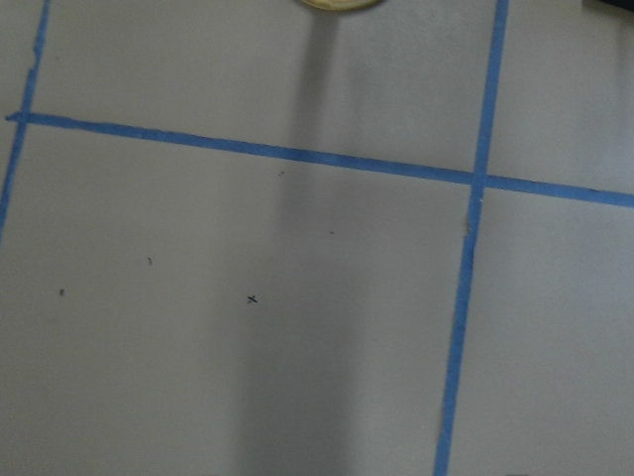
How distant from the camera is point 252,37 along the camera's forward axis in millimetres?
399

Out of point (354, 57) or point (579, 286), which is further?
point (354, 57)

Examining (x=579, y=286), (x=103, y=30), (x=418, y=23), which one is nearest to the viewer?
(x=579, y=286)

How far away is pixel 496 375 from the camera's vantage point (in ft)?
1.160

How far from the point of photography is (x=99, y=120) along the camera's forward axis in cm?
40.6

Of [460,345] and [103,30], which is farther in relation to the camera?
[103,30]

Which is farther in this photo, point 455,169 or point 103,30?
point 103,30

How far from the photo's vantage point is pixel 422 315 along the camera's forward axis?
36.3cm

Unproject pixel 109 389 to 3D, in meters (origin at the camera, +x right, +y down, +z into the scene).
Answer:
(-0.174, 0.127, 0.381)

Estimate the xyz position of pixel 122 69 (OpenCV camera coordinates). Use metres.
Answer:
(-0.175, -0.149, 0.408)

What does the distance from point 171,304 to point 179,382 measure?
0.064m

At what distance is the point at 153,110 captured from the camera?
15.82 inches

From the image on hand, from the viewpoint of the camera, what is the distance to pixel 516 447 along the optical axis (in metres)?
0.347

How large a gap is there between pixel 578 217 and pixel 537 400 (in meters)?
0.145

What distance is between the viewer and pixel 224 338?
0.376m

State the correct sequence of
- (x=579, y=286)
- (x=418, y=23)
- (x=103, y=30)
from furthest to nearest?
(x=103, y=30)
(x=418, y=23)
(x=579, y=286)

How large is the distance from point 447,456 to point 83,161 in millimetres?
389

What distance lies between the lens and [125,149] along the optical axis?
401 millimetres

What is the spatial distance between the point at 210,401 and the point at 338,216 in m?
0.183

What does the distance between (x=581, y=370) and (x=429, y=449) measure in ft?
0.430

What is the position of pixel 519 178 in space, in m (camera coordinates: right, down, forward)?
(0.161, -0.046, 0.366)

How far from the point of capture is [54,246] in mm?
398
